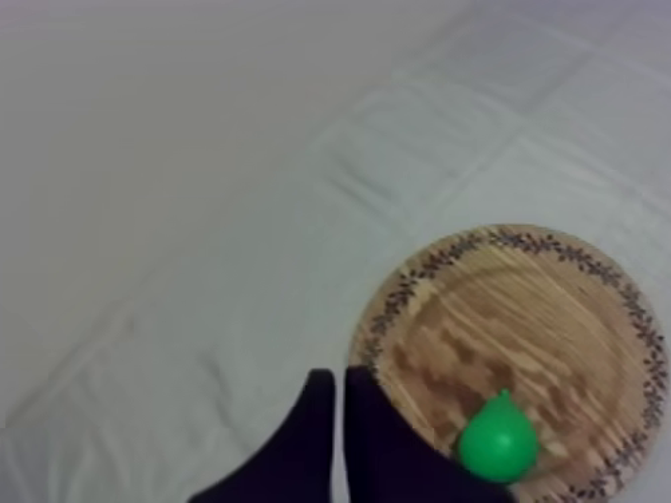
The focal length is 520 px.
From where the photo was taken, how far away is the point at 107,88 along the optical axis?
466mm

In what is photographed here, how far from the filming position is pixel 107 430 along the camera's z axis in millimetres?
549

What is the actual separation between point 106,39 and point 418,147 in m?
0.41

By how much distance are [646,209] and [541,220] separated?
135mm

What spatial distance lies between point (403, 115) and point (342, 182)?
0.458 feet

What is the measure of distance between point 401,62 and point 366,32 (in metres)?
0.10

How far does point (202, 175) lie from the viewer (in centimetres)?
59.5

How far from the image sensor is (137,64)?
47.3 centimetres

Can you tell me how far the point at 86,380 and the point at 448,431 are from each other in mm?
444

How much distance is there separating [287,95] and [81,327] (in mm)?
382

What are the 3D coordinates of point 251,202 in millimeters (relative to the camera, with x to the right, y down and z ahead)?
(-110, -64, 669)

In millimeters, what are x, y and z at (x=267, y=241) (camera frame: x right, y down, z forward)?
(-85, -12, 641)

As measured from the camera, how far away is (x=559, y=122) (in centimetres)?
63.3

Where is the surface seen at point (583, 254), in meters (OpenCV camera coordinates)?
(0.271, 0.003, 0.521)

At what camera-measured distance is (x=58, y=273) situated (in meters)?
0.52

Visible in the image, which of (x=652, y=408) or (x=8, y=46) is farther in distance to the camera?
(x=652, y=408)

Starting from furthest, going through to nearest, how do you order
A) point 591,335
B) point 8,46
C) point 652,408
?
point 591,335 → point 652,408 → point 8,46

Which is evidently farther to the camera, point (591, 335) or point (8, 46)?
point (591, 335)

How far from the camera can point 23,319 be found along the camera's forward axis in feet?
1.66

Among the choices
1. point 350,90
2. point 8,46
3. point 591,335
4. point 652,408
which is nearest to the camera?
point 8,46

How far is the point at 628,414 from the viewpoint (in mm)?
420

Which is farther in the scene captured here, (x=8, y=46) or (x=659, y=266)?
(x=659, y=266)

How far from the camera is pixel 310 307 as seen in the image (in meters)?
0.58
